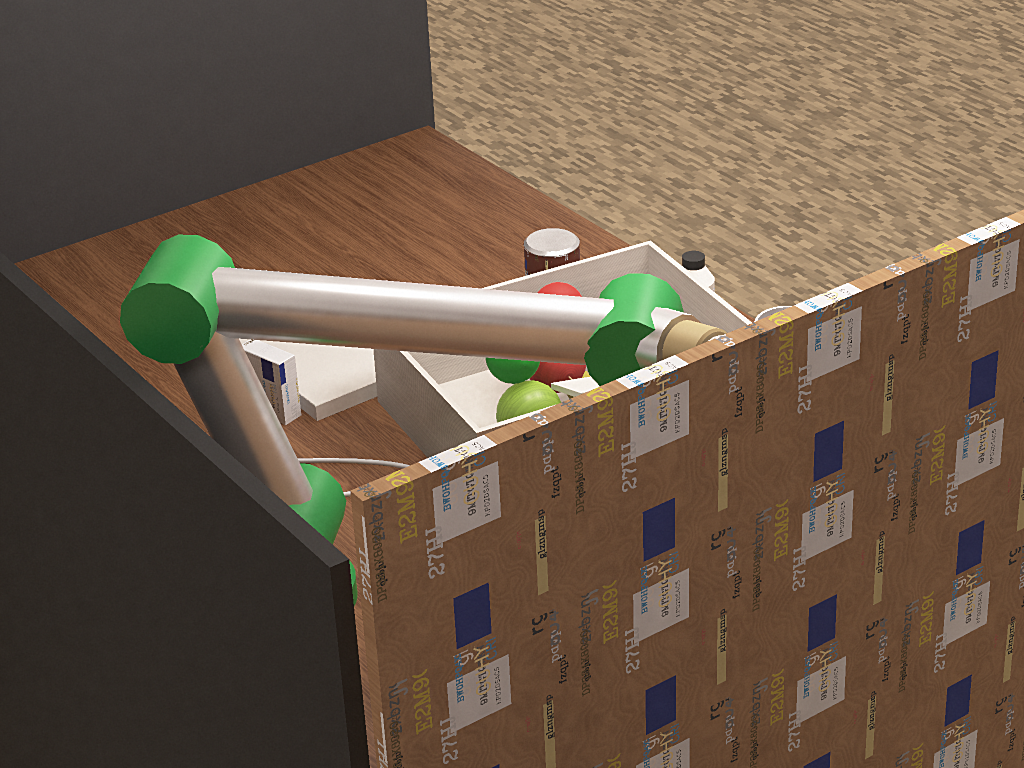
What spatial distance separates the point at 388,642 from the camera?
1955 mm

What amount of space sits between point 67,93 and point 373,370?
2.145ft

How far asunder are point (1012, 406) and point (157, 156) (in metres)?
1.44

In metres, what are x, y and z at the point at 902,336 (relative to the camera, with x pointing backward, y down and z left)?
(-2.196, -0.046, -0.381)

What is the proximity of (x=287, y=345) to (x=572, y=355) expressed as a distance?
0.66 metres

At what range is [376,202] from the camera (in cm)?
333.3

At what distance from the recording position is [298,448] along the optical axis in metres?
2.77

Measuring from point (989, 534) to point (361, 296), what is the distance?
72.3 cm

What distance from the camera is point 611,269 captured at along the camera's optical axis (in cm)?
292.4

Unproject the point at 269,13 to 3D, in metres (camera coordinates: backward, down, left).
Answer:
(-3.295, -0.543, 0.355)

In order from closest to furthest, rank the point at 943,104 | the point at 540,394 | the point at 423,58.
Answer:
the point at 540,394 < the point at 423,58 < the point at 943,104

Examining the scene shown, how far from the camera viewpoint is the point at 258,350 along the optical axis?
280.3 cm

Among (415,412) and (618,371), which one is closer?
(618,371)

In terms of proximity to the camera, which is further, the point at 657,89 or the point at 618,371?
the point at 657,89

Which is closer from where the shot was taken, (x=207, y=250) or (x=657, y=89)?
(x=207, y=250)

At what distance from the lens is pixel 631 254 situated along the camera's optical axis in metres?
2.93

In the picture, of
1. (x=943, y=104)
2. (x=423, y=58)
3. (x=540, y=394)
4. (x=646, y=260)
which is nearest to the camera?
(x=540, y=394)

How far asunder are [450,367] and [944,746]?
786mm

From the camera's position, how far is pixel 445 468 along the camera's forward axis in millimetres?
1908

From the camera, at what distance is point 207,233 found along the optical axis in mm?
3272

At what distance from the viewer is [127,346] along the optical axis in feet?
9.86

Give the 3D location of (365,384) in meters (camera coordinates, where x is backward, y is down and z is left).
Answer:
(-2.851, 0.001, 0.186)

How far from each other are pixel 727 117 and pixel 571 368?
248.4 cm
